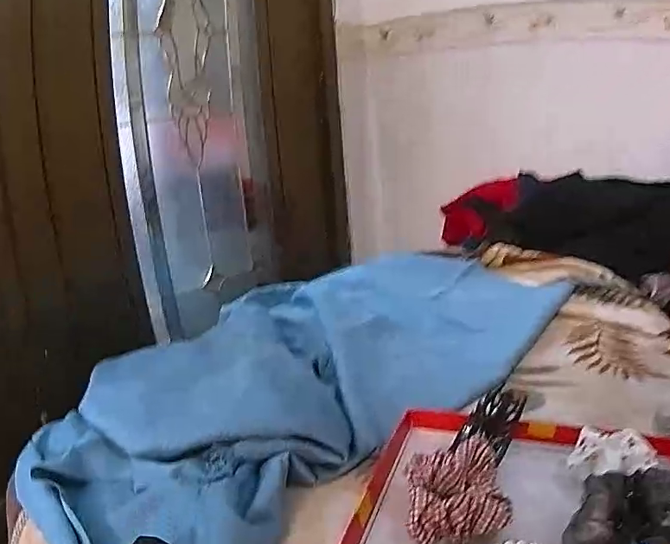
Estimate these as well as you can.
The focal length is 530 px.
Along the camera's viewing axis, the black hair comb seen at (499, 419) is 0.425 metres out.
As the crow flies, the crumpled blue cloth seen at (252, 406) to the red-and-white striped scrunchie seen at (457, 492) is 0.197 metres.
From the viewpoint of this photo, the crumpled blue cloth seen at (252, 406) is 0.456 metres away.
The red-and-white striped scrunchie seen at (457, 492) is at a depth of 0.353 metres.
